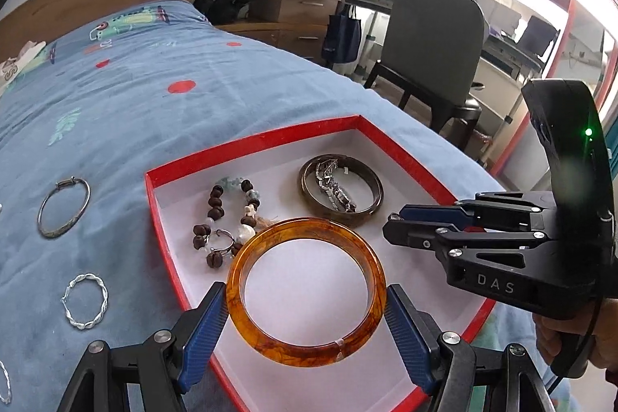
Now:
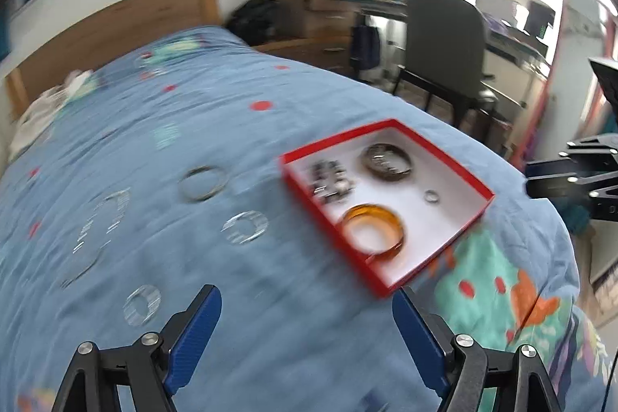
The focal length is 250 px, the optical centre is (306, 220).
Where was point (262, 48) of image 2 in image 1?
[226, 28]
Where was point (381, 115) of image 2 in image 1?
[343, 109]
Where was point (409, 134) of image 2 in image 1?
[382, 142]
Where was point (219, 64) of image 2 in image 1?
[166, 38]
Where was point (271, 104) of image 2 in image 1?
[194, 85]
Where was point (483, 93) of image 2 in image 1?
[468, 102]
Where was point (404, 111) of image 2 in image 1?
[377, 107]
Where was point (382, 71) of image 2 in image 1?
[356, 67]
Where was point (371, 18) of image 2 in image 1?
[354, 9]
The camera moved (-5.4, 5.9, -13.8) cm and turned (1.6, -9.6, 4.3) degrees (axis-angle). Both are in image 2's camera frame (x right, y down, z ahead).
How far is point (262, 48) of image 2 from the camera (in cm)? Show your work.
Match in image 1: (226, 28)
Lens distortion: too large to triangulate
Depth ≈ 125.8 cm
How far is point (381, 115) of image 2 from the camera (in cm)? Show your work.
Match in image 1: (343, 109)
Lens distortion: too large to triangulate
Depth ≈ 42.8 cm
